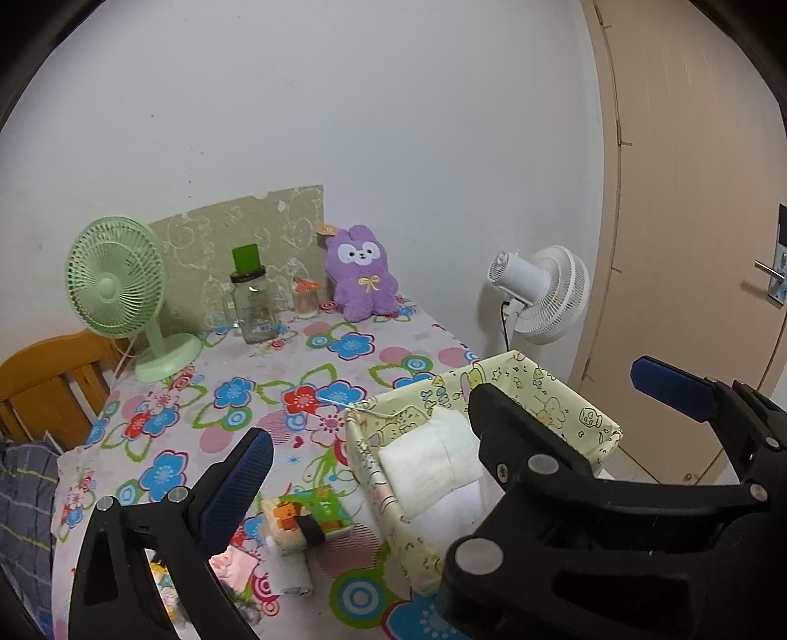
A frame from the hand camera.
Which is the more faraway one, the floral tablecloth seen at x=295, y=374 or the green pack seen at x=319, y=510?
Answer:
floral tablecloth
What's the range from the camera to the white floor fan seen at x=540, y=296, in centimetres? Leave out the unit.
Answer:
74.2
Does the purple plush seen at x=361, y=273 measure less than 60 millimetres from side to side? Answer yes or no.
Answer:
No
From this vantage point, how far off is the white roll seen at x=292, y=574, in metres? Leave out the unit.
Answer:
0.185
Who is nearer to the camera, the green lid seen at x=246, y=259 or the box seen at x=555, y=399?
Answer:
box
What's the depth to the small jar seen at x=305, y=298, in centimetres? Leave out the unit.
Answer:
62.3
